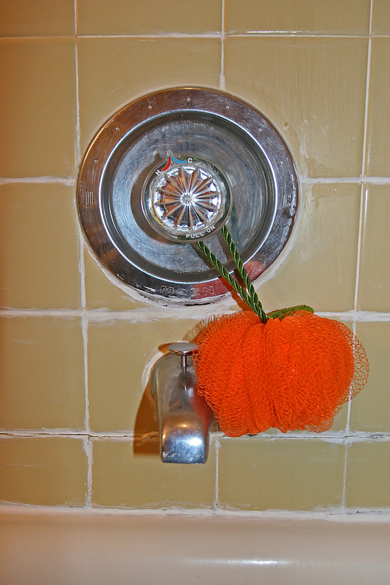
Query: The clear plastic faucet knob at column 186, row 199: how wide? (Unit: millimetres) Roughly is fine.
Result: 66 mm
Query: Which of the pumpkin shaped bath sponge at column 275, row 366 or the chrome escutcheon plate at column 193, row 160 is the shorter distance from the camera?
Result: The pumpkin shaped bath sponge
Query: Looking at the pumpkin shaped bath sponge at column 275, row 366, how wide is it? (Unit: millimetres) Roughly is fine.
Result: 116 mm
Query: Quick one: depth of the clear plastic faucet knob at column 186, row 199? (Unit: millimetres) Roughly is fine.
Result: 556 mm
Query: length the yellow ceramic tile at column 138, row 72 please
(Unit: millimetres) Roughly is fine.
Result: 113 mm
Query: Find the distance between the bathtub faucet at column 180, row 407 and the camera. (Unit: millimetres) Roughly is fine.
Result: 491 mm
